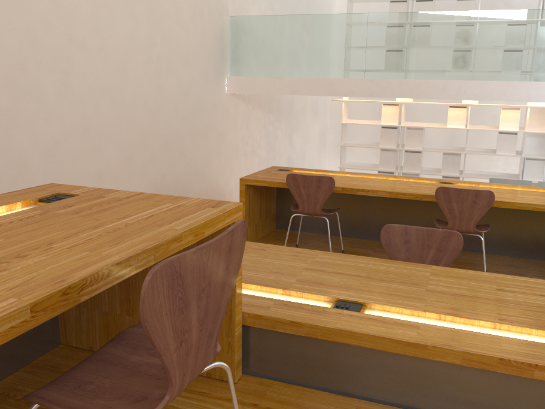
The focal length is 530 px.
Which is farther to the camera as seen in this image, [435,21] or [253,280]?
[435,21]

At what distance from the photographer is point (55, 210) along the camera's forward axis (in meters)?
1.53

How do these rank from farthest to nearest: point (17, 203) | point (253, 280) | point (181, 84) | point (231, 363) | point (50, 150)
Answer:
point (181, 84) > point (50, 150) > point (253, 280) > point (231, 363) > point (17, 203)

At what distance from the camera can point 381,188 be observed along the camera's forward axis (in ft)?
13.1

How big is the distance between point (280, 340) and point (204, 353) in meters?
0.72

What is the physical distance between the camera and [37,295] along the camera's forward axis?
92cm

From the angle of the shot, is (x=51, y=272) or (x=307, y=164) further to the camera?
(x=307, y=164)

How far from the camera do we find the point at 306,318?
174 centimetres

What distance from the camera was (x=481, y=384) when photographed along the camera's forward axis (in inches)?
61.0

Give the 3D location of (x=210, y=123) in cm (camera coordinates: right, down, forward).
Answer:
(-79, -103, 676)

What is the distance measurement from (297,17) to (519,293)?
5435mm

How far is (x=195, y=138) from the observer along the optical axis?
646 cm

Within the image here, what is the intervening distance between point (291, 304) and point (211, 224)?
0.52 meters

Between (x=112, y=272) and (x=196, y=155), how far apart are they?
18.0 feet

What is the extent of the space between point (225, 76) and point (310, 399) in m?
5.87

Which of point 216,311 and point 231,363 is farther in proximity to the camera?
point 231,363

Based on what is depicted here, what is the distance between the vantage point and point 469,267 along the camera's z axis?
162 inches

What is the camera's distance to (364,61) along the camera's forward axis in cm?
646

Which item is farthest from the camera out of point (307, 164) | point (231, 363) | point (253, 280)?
point (307, 164)

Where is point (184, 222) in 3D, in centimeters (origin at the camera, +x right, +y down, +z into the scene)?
(-23, 5, 142)

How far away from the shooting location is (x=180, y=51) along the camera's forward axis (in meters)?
5.96

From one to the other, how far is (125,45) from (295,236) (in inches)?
94.7

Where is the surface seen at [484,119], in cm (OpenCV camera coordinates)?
(440, -176, 1091)
